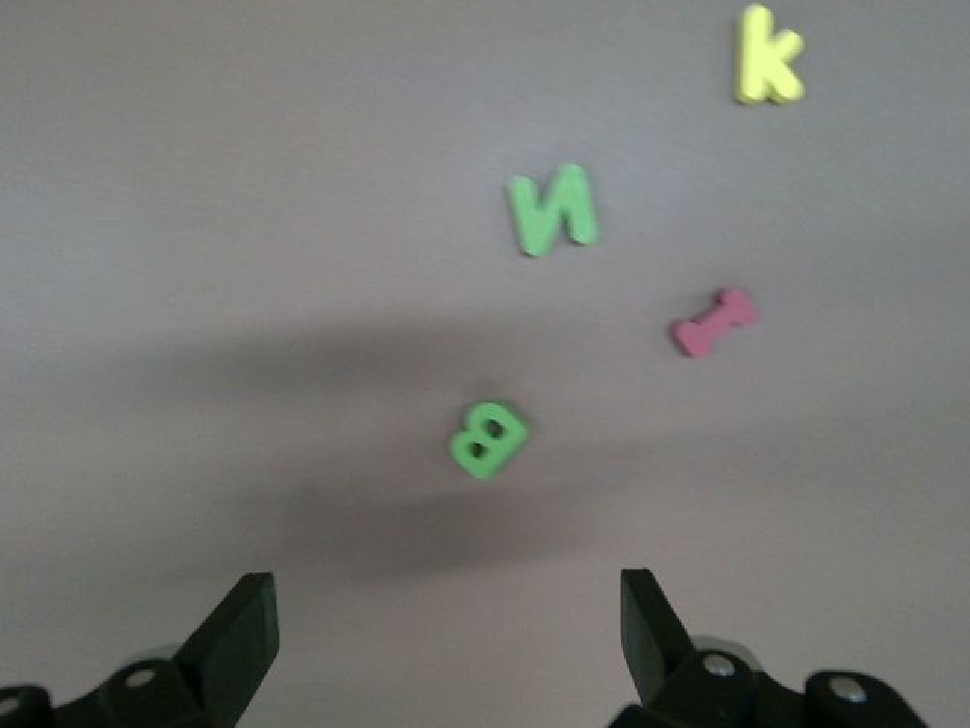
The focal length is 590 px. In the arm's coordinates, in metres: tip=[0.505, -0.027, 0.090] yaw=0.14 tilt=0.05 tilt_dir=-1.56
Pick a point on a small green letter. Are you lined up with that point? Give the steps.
Small green letter: at (493, 436)
Where the gripper would land: (461, 471)
Gap right in the image ~ 0.013 m
Gap up in the image ~ 0.014 m
Image right, in the arm's axes = (cos(yaw), sin(yaw)) = (cos(0.14), sin(0.14)) = (0.990, 0.140)
Image up, in the arm's axes = (-sin(yaw), cos(yaw)) = (-0.140, 0.990)
Move = gap right * image right + gap up * image up = 0.013 * (0.990, 0.140) + 0.014 * (-0.140, 0.990) = (0.011, 0.016) m
Target = tip + move = (0.505, -0.027) + (0.011, 0.016) = (0.516, -0.011) m
Distance to move = sqrt(0.011**2 + 0.016**2) = 0.019 m
Lined up (within 0.02 m)? 0.019 < 0.02, so yes
